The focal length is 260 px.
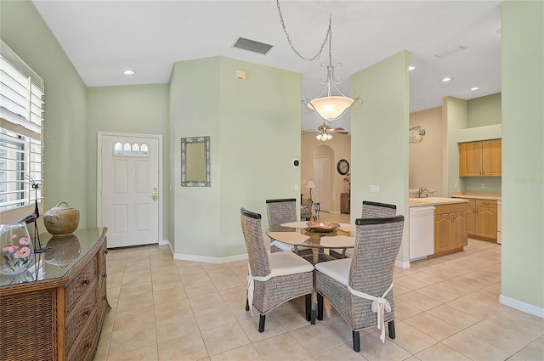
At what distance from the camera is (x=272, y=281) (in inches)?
86.5

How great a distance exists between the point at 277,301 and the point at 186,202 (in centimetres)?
241

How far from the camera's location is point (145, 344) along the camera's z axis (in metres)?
2.05

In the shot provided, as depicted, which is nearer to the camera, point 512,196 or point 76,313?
point 76,313

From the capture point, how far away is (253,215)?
7.01 ft

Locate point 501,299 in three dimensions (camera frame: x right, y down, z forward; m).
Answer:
(2.33, 1.21, 2.68)

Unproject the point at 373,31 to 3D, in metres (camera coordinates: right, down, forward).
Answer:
(1.22, -1.79, 3.17)

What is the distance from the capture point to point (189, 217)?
4070 millimetres

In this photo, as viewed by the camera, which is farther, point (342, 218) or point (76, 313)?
point (342, 218)

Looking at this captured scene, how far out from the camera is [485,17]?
290cm

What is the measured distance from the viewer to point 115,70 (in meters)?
4.04

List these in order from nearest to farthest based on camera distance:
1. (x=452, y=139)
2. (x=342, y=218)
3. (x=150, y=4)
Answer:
(x=150, y=4), (x=452, y=139), (x=342, y=218)

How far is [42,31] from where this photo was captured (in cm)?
265

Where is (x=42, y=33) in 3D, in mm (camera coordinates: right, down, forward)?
(-2292, -1466, 2631)

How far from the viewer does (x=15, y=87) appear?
206 centimetres

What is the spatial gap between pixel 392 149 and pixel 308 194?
634 centimetres

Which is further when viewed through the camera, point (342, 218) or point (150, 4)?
point (342, 218)

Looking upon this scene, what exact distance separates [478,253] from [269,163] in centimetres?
383

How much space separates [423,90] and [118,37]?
534 cm

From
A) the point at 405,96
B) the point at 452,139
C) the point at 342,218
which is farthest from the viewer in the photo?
the point at 342,218

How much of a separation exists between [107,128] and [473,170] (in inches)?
291

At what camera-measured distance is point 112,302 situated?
2.72 meters

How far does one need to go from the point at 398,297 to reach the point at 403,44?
3.14 metres
